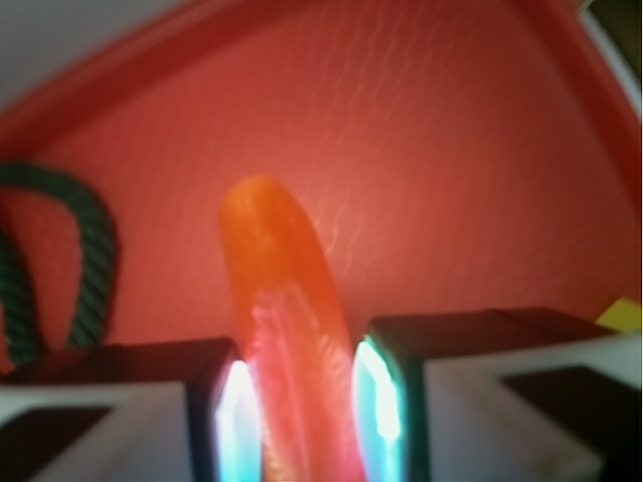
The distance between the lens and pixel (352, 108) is 5.9 inches.
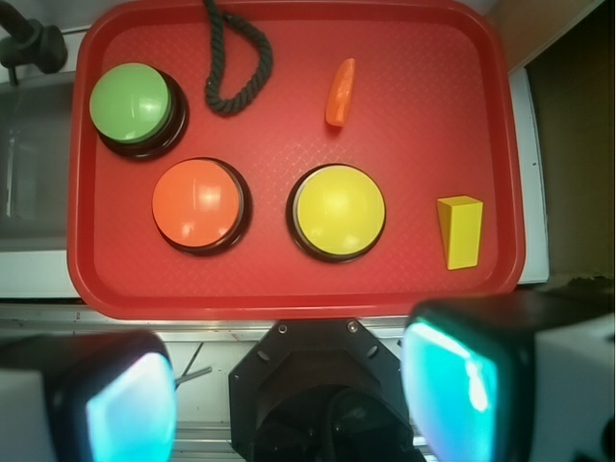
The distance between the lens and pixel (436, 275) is 11.8 inches.
